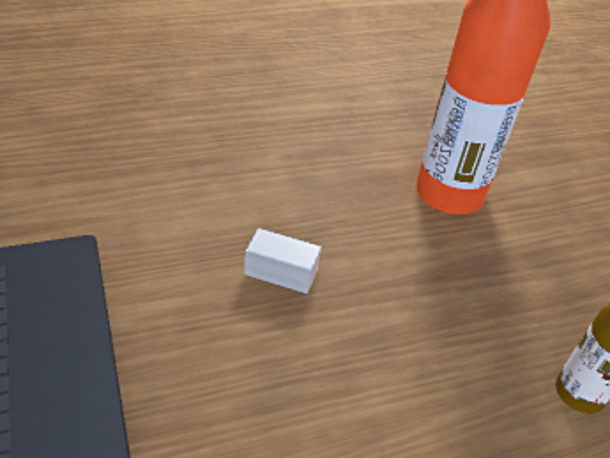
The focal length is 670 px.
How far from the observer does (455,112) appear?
2.395ft

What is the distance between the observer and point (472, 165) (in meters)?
0.761

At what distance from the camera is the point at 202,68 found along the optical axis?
0.996m

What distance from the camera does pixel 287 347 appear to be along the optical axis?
648 millimetres

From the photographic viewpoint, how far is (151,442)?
0.564 meters

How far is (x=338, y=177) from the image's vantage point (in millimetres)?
843

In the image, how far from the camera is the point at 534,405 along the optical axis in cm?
62.5

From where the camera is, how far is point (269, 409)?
1.959 feet

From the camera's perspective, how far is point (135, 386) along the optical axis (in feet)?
1.975
